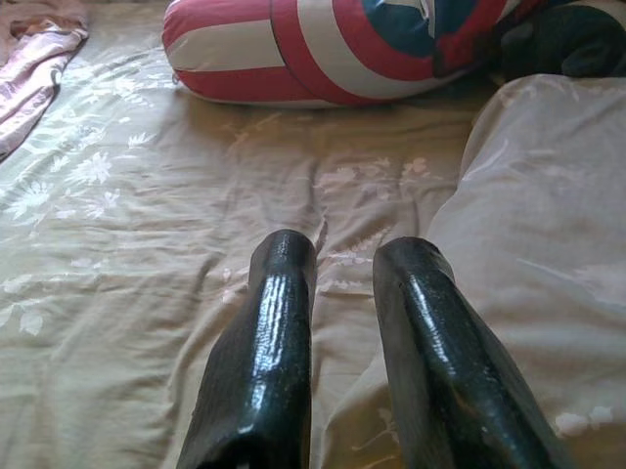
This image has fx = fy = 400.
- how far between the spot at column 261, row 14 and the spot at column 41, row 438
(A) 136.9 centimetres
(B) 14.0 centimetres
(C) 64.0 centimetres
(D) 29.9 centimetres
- C
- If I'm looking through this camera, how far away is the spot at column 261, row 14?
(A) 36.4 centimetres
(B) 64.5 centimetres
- B
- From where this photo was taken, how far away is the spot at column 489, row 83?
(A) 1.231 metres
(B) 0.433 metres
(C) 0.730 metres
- C
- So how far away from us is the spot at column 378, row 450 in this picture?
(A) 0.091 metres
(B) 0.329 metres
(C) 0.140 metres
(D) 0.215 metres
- B
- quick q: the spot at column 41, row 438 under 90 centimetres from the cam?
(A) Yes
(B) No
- A
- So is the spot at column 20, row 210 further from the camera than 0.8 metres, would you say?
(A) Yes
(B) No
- B
